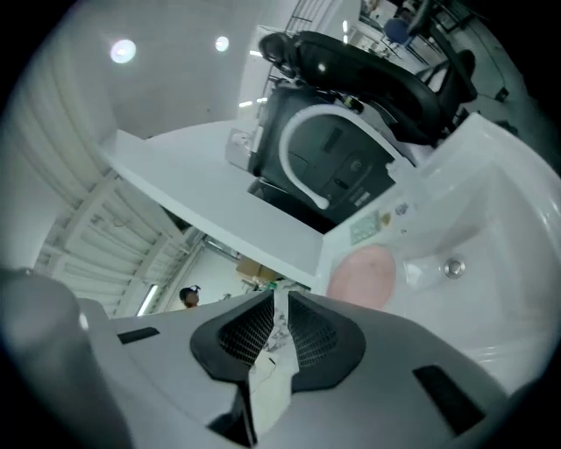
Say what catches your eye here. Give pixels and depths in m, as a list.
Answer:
- plate (365, 274): 0.328 m

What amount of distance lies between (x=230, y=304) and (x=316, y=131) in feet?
2.098

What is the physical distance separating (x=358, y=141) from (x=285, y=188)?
1.490ft

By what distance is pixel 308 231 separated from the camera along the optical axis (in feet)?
2.145

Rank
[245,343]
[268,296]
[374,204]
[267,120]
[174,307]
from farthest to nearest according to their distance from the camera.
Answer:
[174,307] → [267,120] → [374,204] → [268,296] → [245,343]

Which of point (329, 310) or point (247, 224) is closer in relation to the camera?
point (329, 310)

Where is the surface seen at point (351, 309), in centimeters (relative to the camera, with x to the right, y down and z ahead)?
(4.4, 5.2, 6.8)

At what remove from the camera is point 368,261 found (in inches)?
13.28

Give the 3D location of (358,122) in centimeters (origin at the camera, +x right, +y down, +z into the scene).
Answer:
(13.8, -18.5, 18.0)

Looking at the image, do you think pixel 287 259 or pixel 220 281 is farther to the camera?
pixel 220 281

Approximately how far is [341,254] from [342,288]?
0.131 meters

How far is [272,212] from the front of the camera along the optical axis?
0.627 metres

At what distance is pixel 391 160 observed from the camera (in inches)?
17.87

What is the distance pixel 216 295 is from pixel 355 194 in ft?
12.052

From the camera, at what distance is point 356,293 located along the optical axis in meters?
0.321

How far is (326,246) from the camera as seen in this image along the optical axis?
0.574 m

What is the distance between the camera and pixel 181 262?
9.784ft

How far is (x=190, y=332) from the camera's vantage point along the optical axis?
0.042 m
